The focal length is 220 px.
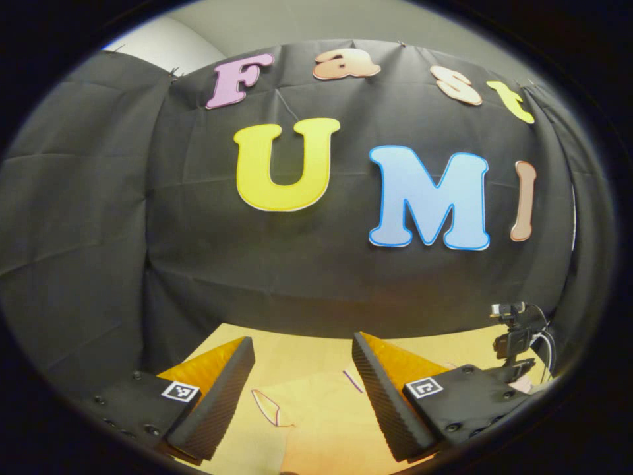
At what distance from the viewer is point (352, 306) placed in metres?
0.634

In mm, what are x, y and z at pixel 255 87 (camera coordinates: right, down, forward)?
(-222, -671, 599)

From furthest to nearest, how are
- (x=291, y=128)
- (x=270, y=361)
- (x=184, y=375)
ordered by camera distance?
(x=291, y=128)
(x=270, y=361)
(x=184, y=375)

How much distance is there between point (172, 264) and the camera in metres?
0.693

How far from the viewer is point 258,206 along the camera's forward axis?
0.624 meters

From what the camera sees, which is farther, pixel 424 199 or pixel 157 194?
pixel 157 194

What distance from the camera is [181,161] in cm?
65.1

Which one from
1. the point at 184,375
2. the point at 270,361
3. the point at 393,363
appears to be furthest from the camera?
the point at 270,361

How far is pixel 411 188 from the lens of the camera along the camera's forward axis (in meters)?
0.563

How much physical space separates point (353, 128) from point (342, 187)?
228mm

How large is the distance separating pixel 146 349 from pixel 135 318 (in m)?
0.208

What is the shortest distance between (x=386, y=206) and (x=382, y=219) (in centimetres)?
4.5

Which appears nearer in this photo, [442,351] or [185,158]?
[442,351]

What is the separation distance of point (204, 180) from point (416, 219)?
718 mm

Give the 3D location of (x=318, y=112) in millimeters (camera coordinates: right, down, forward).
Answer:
(16, -470, 586)

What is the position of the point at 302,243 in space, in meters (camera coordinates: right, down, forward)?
(-0.042, 0.021, 0.627)

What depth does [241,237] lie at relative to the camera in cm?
64.7

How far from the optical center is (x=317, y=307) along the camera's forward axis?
2.120 ft

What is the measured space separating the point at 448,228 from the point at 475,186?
7.61 inches

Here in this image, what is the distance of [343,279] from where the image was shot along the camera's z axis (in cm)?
62.1

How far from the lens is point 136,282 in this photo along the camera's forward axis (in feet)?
2.139

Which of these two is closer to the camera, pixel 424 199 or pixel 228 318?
pixel 424 199

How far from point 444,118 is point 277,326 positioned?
103.2cm
